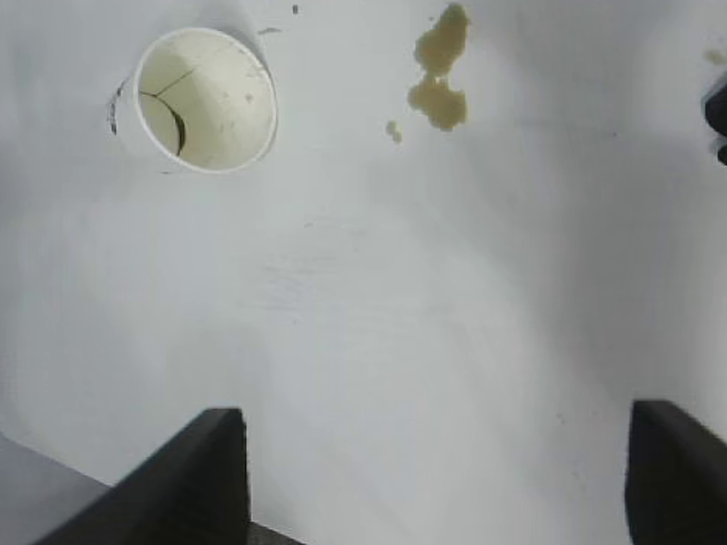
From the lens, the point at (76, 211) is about 0.659 meters away.
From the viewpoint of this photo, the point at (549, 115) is 0.362 meters away.
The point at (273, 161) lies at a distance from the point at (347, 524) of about 0.225 meters.
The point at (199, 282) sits 0.559 meters from the camera.
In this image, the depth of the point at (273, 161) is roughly 0.496 meters.
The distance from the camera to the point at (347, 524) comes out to 0.484 meters.
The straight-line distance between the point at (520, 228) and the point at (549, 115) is 0.056 meters.
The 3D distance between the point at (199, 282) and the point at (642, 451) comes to 0.474 meters.
